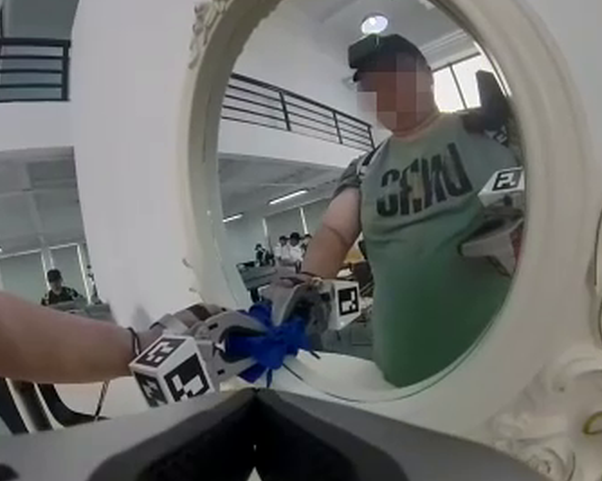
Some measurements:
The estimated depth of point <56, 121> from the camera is 171.7 centimeters.
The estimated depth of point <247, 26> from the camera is 36.7 centimeters.
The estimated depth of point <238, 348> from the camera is 35.7 centimeters.
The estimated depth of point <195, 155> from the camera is 45.9 centimeters.
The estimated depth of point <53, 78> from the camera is 177.6 centimeters.
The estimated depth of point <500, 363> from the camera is 19.1 centimeters.
